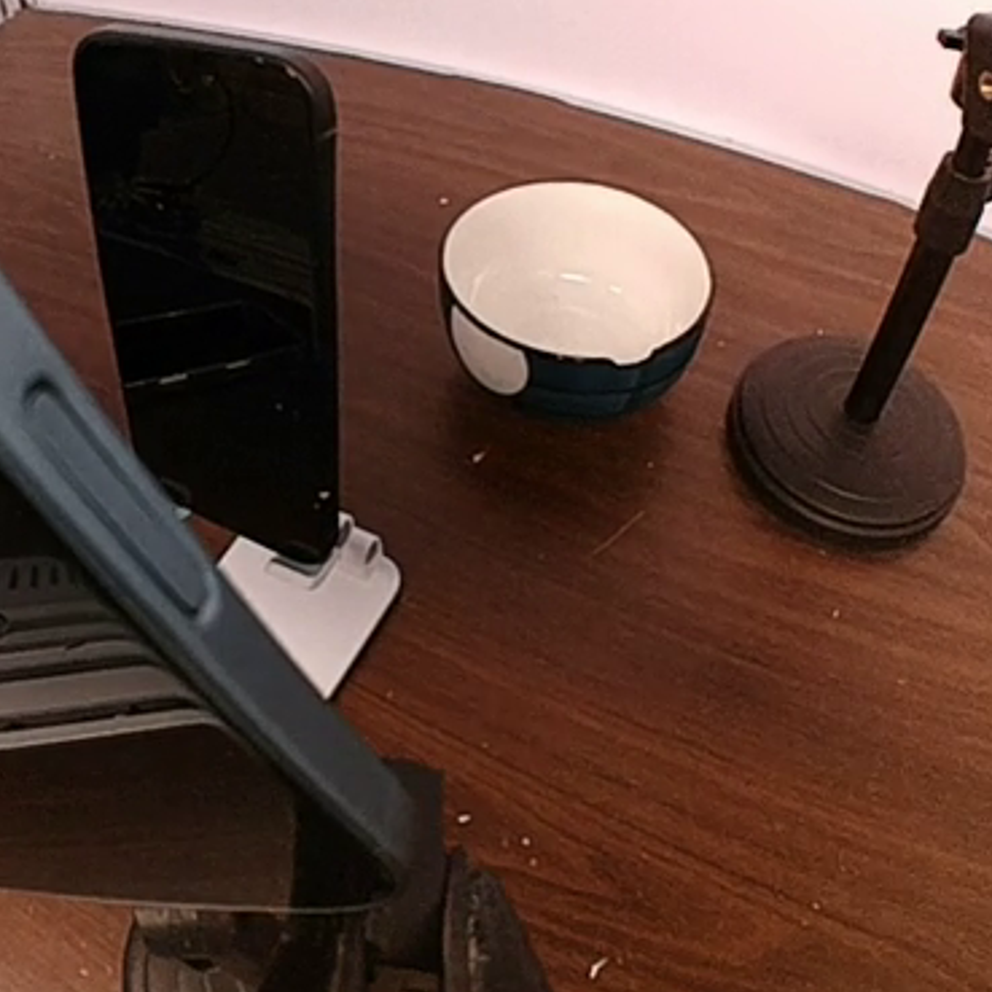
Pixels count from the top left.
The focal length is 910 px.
- If this photo were printed on thin paper and viewed from the printed side, on which side would the black stand located at column 845, row 439 be: right or left?
= right
- Which side of the image centre is crowded by the black stand located at column 845, row 439, left or right?
= right
